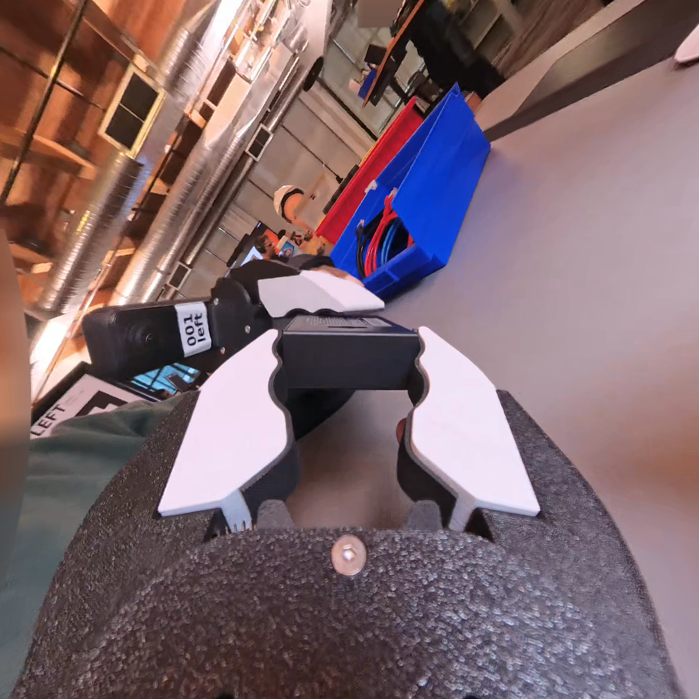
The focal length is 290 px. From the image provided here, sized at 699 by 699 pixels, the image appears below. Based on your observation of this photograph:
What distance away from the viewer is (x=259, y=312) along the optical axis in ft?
0.70

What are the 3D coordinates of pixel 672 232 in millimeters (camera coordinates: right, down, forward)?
(178, -65, 162)

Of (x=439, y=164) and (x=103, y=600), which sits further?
(x=439, y=164)

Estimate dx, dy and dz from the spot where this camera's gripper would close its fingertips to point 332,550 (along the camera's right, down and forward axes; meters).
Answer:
(-0.003, 0.043, -0.094)

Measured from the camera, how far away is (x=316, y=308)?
18.0 cm

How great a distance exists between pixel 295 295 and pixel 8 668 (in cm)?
28.8

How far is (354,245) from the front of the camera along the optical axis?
560mm

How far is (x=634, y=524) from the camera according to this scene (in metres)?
0.11

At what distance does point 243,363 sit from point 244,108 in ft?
21.69

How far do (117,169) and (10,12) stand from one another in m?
1.04

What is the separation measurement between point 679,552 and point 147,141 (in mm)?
4139

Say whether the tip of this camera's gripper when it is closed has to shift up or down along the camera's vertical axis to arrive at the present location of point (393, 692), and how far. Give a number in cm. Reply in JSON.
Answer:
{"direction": "down", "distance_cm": 5.1}

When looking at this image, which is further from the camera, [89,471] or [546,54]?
[546,54]

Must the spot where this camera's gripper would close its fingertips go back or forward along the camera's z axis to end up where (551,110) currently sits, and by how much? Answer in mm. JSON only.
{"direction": "forward", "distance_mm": 219}

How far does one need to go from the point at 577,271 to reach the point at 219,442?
9.33 inches

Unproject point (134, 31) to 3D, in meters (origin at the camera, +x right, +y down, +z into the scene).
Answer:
(-2.200, -3.253, 2.997)

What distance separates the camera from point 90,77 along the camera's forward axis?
9.536 feet

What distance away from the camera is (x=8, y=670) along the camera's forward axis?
17.8cm

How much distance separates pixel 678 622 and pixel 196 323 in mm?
279

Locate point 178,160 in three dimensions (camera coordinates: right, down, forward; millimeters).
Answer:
(-2823, -3137, 4854)

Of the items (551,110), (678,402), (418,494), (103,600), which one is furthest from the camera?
(551,110)

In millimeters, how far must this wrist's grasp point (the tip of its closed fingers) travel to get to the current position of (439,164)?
341

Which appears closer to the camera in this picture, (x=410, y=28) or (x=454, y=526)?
(x=454, y=526)

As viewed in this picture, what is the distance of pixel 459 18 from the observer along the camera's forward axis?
461.7cm

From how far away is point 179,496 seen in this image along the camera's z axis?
62mm

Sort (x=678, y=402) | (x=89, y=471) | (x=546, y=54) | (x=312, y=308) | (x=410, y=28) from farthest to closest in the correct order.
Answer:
(x=410, y=28) → (x=546, y=54) → (x=89, y=471) → (x=312, y=308) → (x=678, y=402)

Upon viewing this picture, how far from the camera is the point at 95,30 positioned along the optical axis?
2.60 metres
